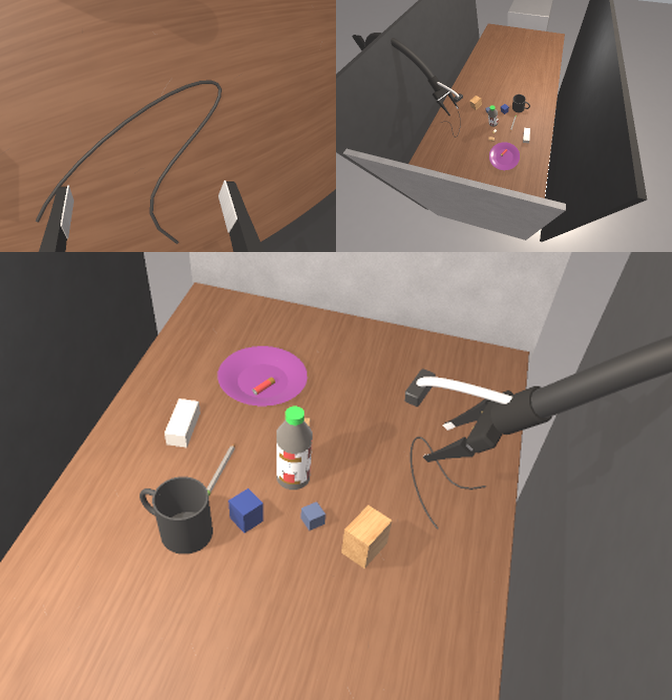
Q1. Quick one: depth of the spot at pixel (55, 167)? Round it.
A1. 20 centimetres

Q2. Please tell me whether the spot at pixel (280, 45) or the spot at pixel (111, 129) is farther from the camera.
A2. the spot at pixel (280, 45)

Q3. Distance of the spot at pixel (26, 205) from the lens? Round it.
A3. 20 centimetres

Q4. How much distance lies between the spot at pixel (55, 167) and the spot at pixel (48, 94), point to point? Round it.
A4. 6 centimetres

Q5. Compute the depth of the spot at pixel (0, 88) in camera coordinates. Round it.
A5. 18 centimetres

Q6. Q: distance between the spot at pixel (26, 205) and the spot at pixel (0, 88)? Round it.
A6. 11 centimetres

